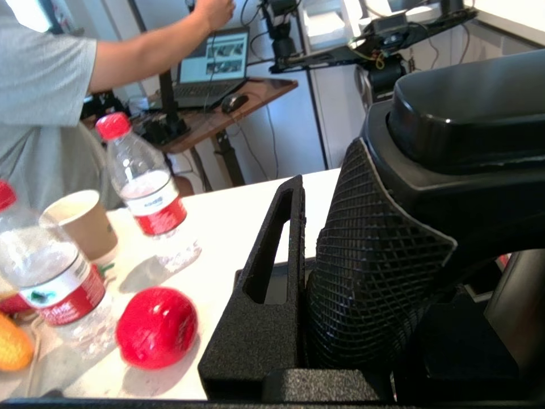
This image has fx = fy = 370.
Q1. what's the real distance pixel (189,66) to pixel (461,339)
(Unit: meters) A rough figure will do. Tell me briefly.
A1. It's about 1.58 metres.

Q2. please estimate depth for pixel (506,39)
(Unit: meters) A rough figure will do. Tell me briefly.
A2. Maybe 1.12 metres.

Q3. Distance of pixel (0,163) from the lens? (Unit: meters) A rough figure will do. Tell me briefly.
A3. Looks like 0.84 metres.

Q4. Is the camera closer to pixel (189,66) than to pixel (288,163)? Write 1 for yes and 0 for no.
A4. 1

